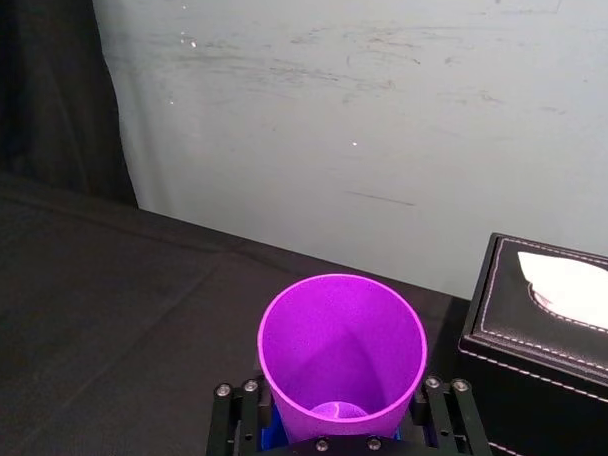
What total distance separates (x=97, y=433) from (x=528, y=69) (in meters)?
0.582

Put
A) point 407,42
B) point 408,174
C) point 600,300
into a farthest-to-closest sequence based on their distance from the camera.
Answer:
point 408,174 > point 407,42 > point 600,300

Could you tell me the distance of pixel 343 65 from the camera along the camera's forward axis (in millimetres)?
593

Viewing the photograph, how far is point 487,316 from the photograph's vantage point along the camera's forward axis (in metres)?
0.234

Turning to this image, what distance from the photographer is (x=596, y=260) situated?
0.273 meters

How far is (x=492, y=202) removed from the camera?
57.8cm

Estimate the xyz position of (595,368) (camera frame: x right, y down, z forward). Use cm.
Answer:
(15.1, 7.3, 19.8)

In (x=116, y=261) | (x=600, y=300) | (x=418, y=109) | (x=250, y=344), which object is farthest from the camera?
(x=418, y=109)

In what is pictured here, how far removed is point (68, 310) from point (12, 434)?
0.131 m

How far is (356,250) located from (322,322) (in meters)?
0.578

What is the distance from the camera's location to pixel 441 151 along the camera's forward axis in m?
0.580

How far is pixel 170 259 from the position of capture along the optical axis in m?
0.460

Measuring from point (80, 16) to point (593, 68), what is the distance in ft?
2.541

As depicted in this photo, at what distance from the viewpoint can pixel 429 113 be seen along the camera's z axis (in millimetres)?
563

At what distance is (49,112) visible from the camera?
755 mm

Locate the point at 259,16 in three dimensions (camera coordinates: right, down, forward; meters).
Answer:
(-0.070, -0.332, 0.620)

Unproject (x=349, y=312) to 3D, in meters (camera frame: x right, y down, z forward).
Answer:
(0.020, 0.038, 0.175)

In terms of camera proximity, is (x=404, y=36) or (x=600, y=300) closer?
(x=600, y=300)

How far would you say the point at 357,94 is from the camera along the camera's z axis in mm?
603

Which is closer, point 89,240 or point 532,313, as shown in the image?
point 532,313

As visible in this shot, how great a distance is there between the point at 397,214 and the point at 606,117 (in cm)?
30.9

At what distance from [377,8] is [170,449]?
0.556 metres
